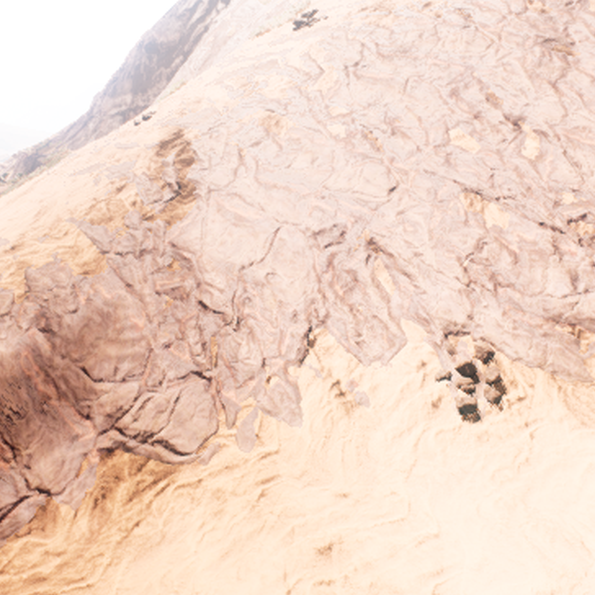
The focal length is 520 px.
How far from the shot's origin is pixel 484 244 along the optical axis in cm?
518

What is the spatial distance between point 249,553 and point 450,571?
1.23m

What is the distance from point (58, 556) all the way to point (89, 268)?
2639 mm

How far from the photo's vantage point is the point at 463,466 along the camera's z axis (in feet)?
12.5

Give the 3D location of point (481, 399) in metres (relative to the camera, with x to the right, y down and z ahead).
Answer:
(1.46, 0.78, 4.21)

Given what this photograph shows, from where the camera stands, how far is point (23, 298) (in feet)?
16.9

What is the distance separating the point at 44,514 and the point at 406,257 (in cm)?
369

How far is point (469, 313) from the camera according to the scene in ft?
15.5

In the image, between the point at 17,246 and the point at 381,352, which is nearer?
the point at 381,352

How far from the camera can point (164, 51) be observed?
976 inches

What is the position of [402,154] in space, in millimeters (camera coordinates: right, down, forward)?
(1309, -1788, 6202)

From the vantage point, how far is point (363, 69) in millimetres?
7573

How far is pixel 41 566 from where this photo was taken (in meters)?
3.90

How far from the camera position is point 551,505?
10.9 ft

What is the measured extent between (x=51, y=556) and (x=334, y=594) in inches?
79.8

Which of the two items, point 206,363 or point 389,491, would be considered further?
point 206,363

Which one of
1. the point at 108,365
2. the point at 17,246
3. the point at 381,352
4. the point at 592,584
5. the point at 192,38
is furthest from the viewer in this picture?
the point at 192,38

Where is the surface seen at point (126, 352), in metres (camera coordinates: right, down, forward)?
(-1.56, 0.46, 5.05)

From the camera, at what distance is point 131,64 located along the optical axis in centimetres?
2726

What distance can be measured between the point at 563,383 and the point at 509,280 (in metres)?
1.11

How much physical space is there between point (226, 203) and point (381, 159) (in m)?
1.96

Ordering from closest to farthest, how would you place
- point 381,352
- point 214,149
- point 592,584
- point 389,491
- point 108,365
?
point 592,584 → point 389,491 → point 381,352 → point 108,365 → point 214,149

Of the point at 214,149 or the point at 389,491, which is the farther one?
the point at 214,149
